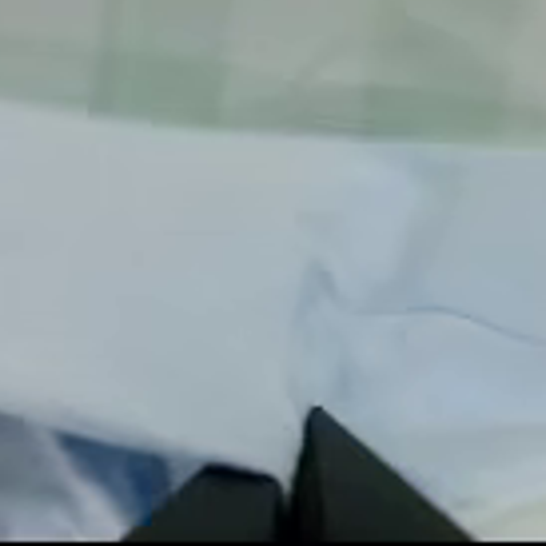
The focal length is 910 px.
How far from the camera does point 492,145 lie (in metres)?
0.27

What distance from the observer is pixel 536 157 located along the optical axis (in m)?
0.27

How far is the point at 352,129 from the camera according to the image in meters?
0.27

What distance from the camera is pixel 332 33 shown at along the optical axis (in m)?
0.27

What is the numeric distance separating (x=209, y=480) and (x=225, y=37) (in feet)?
0.53

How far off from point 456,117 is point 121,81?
0.10 metres

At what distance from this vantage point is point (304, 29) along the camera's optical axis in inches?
10.69

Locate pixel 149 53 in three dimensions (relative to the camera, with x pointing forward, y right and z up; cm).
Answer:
(27.9, -3.8, 6.7)

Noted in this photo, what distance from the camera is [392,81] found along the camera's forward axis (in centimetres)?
27.0

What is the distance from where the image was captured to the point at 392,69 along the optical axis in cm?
26.9

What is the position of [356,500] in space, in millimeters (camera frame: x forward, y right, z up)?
(145, 13, -36)

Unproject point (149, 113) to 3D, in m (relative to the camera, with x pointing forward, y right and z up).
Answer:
(0.282, -0.038, 0.049)

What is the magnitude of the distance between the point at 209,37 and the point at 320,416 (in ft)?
0.45

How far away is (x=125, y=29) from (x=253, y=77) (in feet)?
0.14

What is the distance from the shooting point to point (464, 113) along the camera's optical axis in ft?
0.88

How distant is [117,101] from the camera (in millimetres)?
284

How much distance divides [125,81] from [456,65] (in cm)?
10.1

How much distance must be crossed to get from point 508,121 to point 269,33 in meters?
0.08
